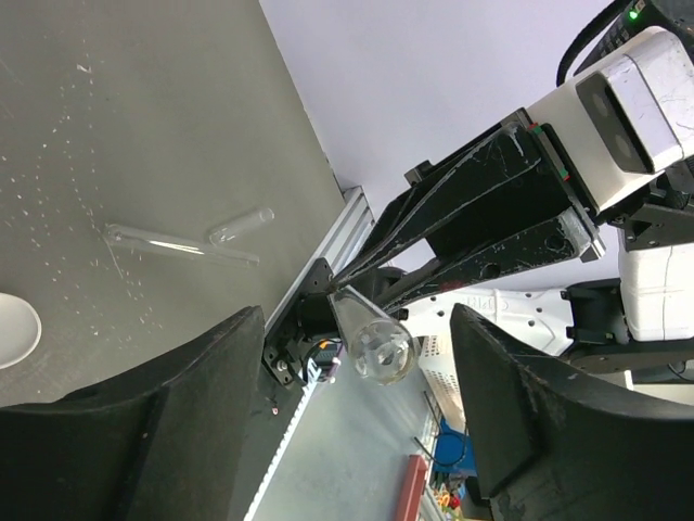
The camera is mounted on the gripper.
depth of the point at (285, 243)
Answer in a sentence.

The point at (285, 243) has a depth from the camera of 572 millimetres.

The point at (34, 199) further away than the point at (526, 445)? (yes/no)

yes

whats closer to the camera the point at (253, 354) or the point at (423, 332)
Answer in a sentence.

In the comparison between the point at (253, 354) and the point at (423, 332), the closer to the camera is the point at (253, 354).

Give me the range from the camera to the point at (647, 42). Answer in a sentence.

In camera coordinates, the point at (647, 42) has a depth of 145 millimetres.

